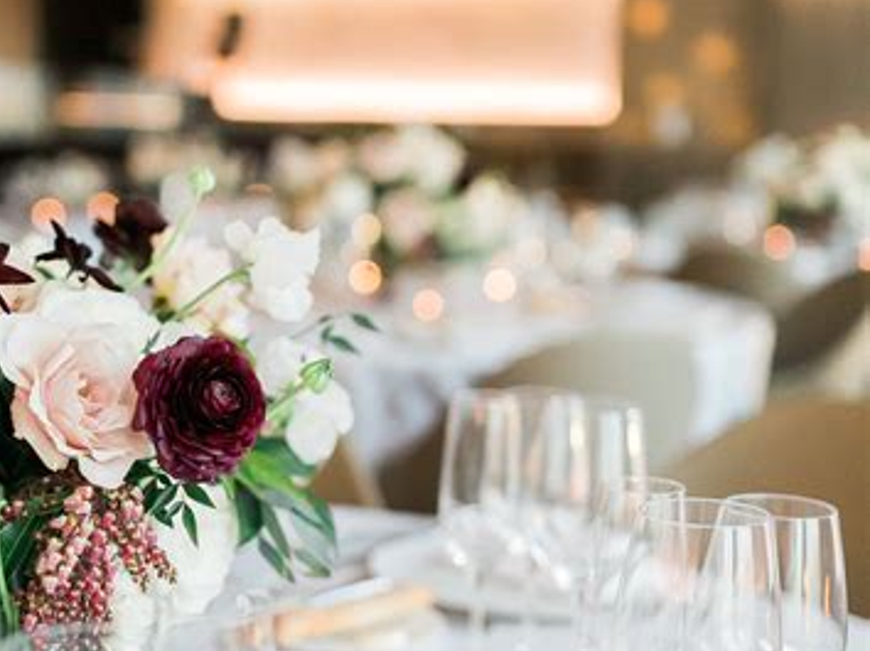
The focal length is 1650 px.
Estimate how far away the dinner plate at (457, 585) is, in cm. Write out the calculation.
Opposite edges: (389, 540), (565, 620)
True size ≈ 18.7 cm
Apparent size = √((565 - 389)² + (620 - 540)²) = 193 px
Depth = focal length × true size / apparent size = 1650 × 18.7 / 193 = 159.9 cm
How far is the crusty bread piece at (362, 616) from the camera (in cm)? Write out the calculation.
Opposite edges: (274, 636), (433, 596)
True size ≈ 14.2 cm
Apparent size = √((433 - 274)² + (636 - 596)²) = 164 px
Depth = focal length × true size / apparent size = 1650 × 14.2 / 164 = 142.9 cm
